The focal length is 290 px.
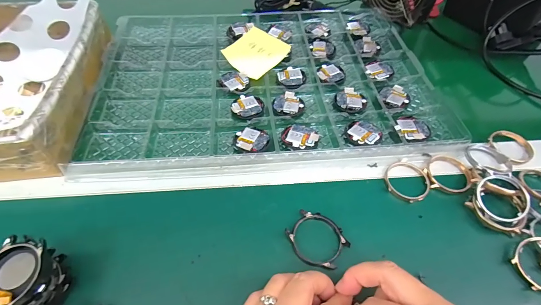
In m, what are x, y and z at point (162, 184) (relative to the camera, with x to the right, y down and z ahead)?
(-0.113, 0.034, 0.298)

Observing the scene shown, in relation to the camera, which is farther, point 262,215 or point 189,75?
point 189,75

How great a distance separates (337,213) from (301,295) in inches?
4.08

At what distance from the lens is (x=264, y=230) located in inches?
10.80

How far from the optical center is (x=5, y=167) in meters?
0.28

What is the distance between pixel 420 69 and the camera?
395 millimetres

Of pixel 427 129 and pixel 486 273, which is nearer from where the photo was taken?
pixel 486 273

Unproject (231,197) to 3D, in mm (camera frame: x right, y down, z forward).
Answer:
(-40, 46, 294)

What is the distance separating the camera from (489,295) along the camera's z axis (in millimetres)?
251

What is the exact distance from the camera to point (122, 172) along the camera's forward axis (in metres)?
0.30

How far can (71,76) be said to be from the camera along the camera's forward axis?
1.056ft

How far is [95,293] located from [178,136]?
174 millimetres

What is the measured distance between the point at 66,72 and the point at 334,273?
351 millimetres

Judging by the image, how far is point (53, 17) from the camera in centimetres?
39.2

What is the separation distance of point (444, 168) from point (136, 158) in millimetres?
344

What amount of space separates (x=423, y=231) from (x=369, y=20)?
375 millimetres

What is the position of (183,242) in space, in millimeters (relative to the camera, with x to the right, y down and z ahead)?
(-81, 83, 264)

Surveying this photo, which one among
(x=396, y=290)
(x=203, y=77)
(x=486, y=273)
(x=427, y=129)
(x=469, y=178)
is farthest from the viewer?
(x=203, y=77)

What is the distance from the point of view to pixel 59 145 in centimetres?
29.6

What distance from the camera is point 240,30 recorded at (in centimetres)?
46.0

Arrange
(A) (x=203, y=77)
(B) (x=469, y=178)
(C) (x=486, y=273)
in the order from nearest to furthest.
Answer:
(C) (x=486, y=273) < (B) (x=469, y=178) < (A) (x=203, y=77)

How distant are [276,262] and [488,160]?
0.908 ft

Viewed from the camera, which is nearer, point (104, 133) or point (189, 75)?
point (104, 133)
